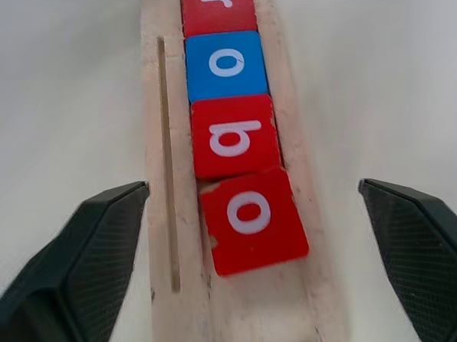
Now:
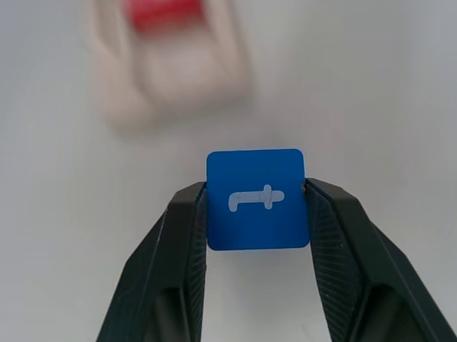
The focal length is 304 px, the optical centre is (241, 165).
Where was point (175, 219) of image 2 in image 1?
on the gripper
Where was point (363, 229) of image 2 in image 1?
on the gripper
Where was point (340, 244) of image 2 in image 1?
on the gripper
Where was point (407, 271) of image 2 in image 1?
on the gripper
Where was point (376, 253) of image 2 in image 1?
on the gripper
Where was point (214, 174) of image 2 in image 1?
moved
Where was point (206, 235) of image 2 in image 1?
on the gripper
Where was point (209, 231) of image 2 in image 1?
on the gripper
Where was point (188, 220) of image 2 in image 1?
on the gripper
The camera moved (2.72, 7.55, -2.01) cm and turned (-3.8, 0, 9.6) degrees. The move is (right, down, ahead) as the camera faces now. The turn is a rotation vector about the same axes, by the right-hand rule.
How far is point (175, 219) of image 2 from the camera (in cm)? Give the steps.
Same point in image 1: it moves with the camera, so can't triangulate
Depth ≈ 7.2 cm
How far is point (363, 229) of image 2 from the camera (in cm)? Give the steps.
Same point in image 1: it moves with the camera, so can't triangulate
Depth ≈ 6.7 cm
